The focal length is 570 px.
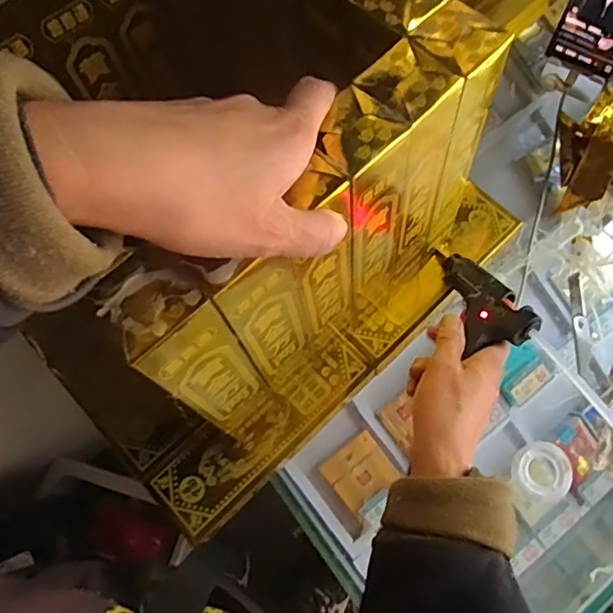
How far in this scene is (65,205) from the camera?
189 mm

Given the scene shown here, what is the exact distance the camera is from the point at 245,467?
18.03 inches

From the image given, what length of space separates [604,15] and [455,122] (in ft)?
1.13

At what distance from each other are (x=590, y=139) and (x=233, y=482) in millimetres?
455

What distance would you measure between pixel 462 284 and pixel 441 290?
42 millimetres

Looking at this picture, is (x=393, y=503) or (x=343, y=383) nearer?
(x=393, y=503)

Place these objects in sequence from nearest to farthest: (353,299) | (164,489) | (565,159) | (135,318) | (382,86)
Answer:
(135,318), (382,86), (353,299), (164,489), (565,159)

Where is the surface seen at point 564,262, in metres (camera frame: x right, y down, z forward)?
(0.251, -0.043, 0.531)

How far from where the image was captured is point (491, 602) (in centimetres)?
30.9

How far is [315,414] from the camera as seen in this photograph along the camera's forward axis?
1.547 ft

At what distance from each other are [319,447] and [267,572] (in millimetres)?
725

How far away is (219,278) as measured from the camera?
256 millimetres

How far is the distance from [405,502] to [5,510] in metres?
1.00

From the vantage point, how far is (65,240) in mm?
187

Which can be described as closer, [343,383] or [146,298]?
[146,298]

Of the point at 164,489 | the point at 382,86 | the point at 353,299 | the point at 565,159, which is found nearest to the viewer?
the point at 382,86

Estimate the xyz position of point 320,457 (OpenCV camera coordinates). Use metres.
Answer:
(0.016, 0.164, 0.623)

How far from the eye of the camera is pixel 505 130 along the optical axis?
0.68 meters

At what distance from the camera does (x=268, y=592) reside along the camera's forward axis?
1.21 metres

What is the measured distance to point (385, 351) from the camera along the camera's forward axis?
1.571 ft

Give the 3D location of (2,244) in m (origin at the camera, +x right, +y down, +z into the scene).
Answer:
(-0.090, -0.019, 0.179)

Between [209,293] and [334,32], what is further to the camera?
[334,32]

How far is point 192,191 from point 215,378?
0.461 ft
